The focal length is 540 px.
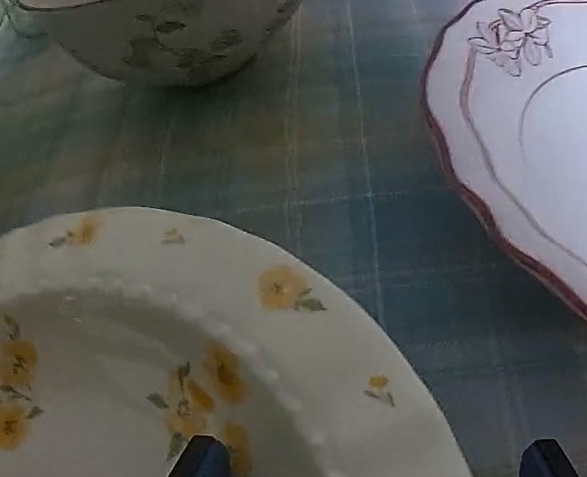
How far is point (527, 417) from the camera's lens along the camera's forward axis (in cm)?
12.2

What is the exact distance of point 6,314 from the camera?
141 millimetres

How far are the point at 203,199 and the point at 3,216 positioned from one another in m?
0.093

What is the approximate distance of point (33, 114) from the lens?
9.64 inches

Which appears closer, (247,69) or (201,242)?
(201,242)

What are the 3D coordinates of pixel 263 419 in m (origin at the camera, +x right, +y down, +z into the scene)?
(-0.007, 0.038, 0.111)

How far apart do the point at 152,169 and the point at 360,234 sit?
0.085 meters

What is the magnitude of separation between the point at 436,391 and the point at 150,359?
7.4cm

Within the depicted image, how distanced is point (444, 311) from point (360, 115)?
0.280 feet

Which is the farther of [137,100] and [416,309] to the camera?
[137,100]

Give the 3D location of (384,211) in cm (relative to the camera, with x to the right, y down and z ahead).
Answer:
(2.8, -0.9, 16.8)

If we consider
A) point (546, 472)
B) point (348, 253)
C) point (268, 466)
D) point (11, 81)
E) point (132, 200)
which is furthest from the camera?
point (11, 81)

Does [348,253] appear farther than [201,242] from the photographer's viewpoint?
Yes

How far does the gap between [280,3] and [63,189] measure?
109 millimetres

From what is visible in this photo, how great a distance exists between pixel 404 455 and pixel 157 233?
8.2 cm

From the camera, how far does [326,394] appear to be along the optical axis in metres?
0.104

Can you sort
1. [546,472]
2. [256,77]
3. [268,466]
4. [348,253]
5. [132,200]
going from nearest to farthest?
[546,472] < [268,466] < [348,253] < [132,200] < [256,77]

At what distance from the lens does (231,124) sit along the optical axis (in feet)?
0.676

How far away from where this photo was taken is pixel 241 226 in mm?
175

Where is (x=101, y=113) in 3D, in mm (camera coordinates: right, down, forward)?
(-87, -57, 230)

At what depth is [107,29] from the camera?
0.161 metres

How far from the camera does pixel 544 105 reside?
0.174 metres

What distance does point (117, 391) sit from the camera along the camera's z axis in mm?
135
